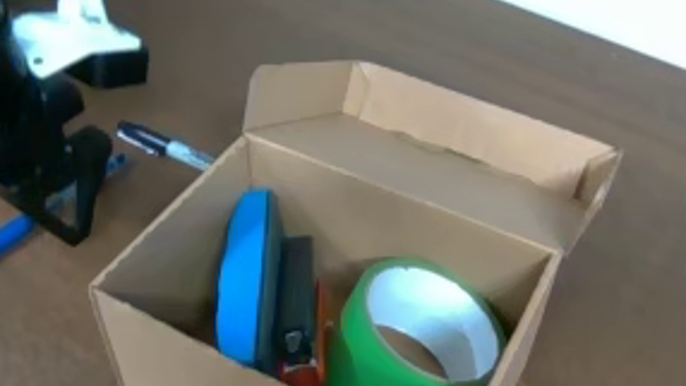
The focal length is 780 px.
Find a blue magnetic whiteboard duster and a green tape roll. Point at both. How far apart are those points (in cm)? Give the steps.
Blue magnetic whiteboard duster: at (250, 257), depth ≈ 41.3 cm
Green tape roll: at (411, 298), depth ≈ 43.9 cm
Difference across the image ≈ 8.9 cm
Depth difference = 43.9 - 41.3 = 2.6 cm
Straight-line distance = √(difference across the image² + depth difference²) = √(8.9² + 2.6²) = 9.3 cm
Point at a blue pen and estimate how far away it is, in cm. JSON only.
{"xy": [5, 238], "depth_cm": 51.0}
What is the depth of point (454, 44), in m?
0.700
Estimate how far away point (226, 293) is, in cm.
39.6
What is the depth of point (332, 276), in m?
0.494
